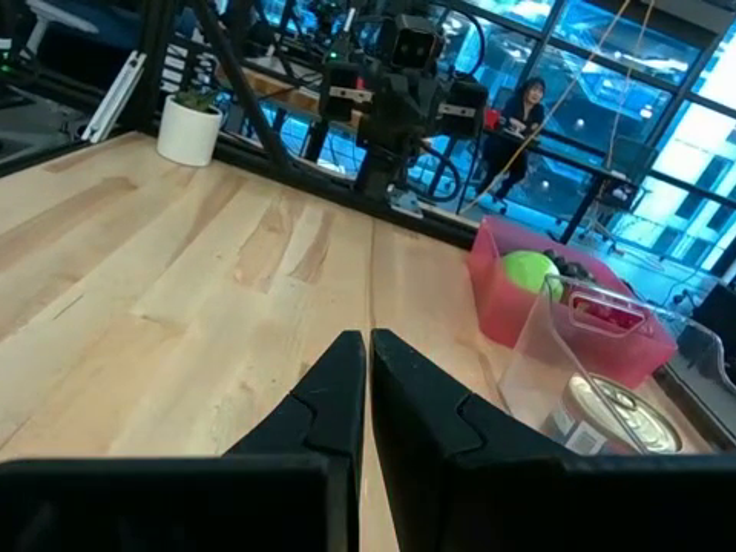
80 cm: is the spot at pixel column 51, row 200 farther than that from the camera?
Nope
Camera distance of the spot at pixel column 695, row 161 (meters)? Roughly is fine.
4.77
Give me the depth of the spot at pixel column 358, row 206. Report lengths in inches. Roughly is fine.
30
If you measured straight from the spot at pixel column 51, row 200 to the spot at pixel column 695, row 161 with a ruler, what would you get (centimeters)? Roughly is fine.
551
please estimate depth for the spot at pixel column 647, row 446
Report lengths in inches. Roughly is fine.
14
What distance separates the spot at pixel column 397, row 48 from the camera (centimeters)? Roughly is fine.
55
